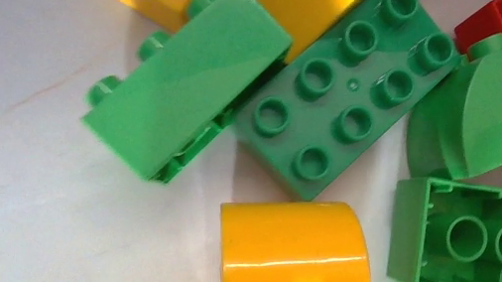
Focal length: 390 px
**Question:** Which of the green studded brick near column 349, row 91 or the rounded yellow brick near column 293, row 260 would a wiper moving upward from the image's bottom border reach sooner?
**Answer:** the rounded yellow brick

**Question:** Splitting the image down the middle and listing items per half, on which half's list, left or right, does the green studded brick near column 349, row 91 not appear?
**Answer:** left

